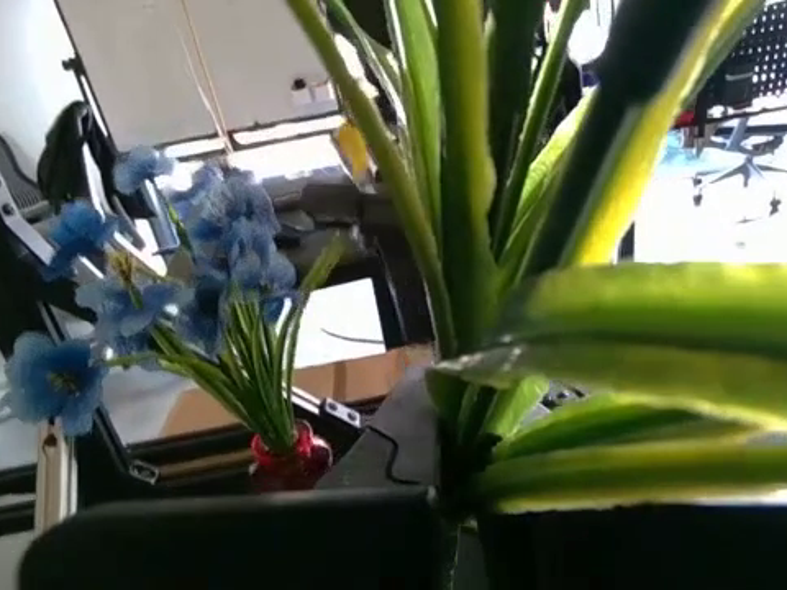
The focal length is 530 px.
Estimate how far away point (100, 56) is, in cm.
249.0
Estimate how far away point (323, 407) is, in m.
0.450
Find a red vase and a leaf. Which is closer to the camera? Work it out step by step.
Red vase: pixel (282, 472), depth: about 30.4 cm
Leaf: pixel (658, 472), depth: about 5.7 cm
Compare the depths: 5.7 < 30.4
Closer to the camera: leaf
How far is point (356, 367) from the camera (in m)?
0.619
